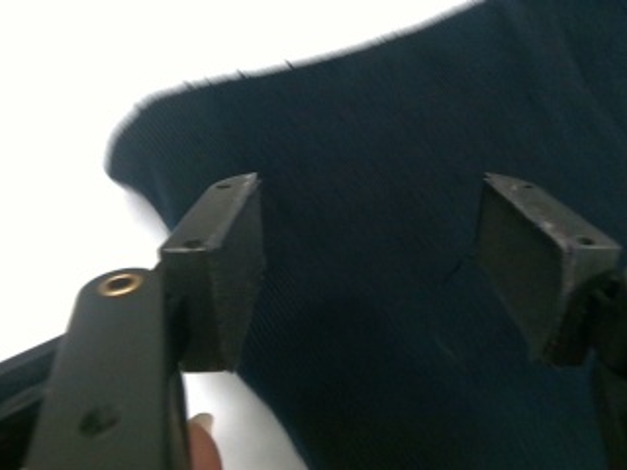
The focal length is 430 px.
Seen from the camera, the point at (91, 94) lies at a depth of 21 cm.
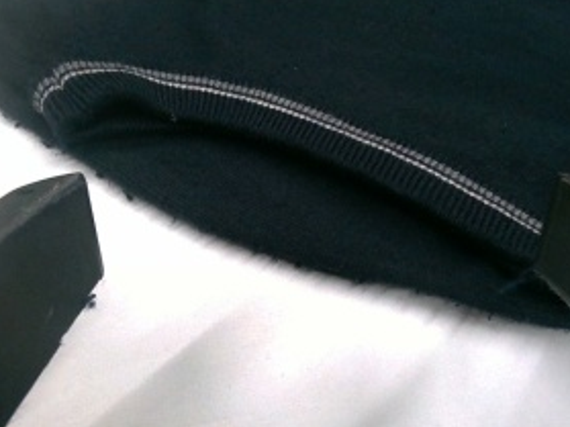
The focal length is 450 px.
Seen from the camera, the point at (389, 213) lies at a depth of 15 cm.
